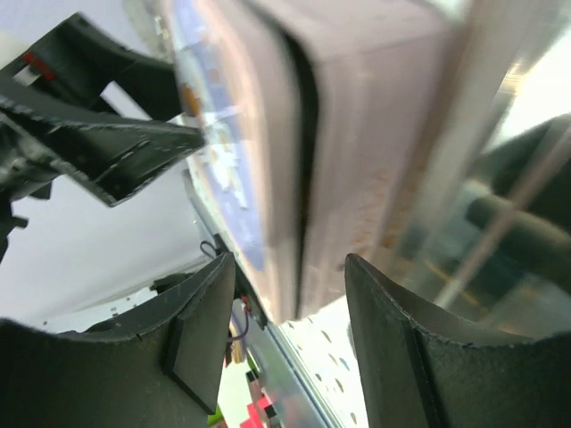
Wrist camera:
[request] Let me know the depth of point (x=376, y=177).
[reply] 0.145 m
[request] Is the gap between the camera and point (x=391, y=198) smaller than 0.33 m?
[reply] yes
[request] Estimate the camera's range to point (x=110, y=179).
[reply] 0.245 m
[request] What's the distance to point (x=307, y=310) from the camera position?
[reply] 0.213 m
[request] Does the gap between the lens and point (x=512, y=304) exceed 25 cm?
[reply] no
